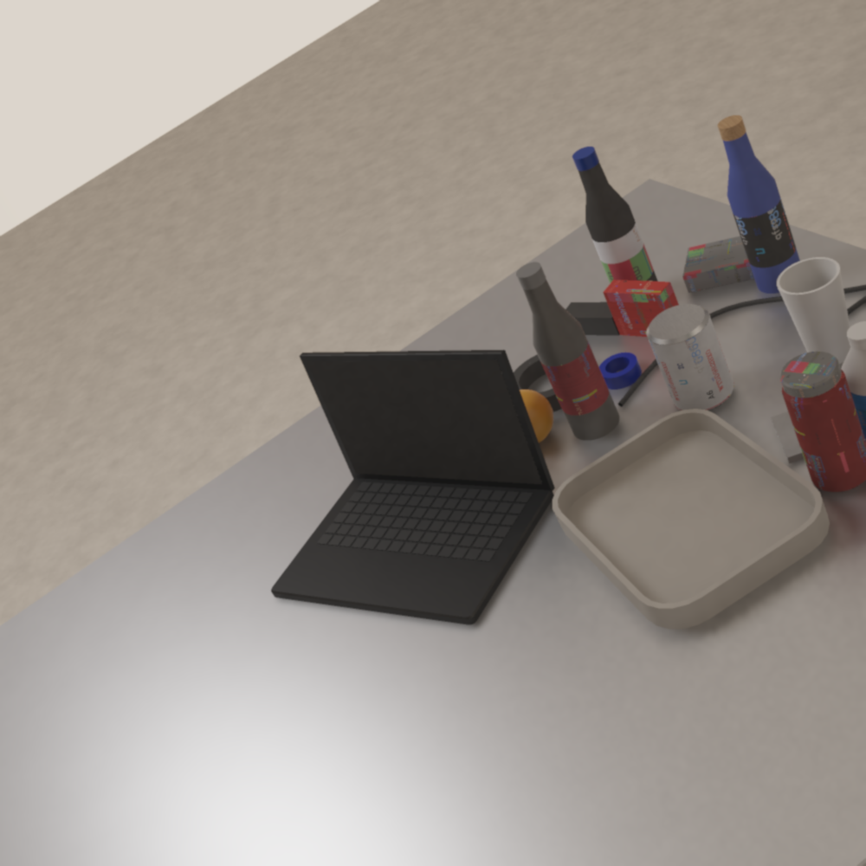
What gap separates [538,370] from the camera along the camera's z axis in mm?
1794

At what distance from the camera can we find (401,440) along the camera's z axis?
167.6cm

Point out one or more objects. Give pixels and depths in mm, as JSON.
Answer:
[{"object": "jar", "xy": [824, 421], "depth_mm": 1346}]

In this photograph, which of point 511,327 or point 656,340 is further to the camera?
point 511,327

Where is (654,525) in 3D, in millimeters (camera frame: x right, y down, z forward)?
(238, 99, 1478)

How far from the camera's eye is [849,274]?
1696 millimetres

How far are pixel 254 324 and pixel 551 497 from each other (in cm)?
251.7

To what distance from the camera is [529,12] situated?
5087 millimetres

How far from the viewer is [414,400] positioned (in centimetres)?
162.1

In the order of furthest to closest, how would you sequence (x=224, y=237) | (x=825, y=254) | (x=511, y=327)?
(x=224, y=237) → (x=511, y=327) → (x=825, y=254)

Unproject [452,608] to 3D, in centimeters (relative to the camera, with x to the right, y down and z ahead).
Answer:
(2.1, 19.1, 149.3)

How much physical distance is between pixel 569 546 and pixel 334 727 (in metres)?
0.321

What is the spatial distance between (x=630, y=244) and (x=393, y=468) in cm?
42.2

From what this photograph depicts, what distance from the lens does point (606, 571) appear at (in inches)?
56.32

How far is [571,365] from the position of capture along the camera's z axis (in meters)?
1.585

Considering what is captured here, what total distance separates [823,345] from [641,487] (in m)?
0.263

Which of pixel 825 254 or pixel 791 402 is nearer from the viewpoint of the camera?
pixel 791 402

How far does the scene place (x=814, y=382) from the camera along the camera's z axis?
52.26 inches
